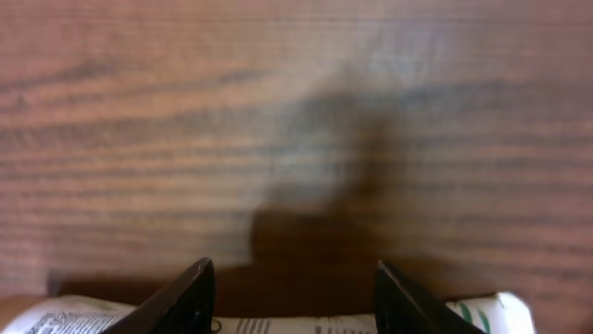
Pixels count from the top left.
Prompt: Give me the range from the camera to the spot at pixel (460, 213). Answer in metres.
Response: approx. 0.109 metres

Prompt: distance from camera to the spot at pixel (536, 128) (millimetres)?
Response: approx. 102 millimetres

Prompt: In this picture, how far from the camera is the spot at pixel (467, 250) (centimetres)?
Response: approx. 11.0 centimetres

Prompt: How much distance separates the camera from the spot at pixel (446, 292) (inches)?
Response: approx. 4.5 inches

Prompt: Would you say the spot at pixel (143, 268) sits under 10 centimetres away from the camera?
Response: no

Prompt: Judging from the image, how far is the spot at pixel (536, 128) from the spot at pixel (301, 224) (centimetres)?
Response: approx. 9.0 centimetres

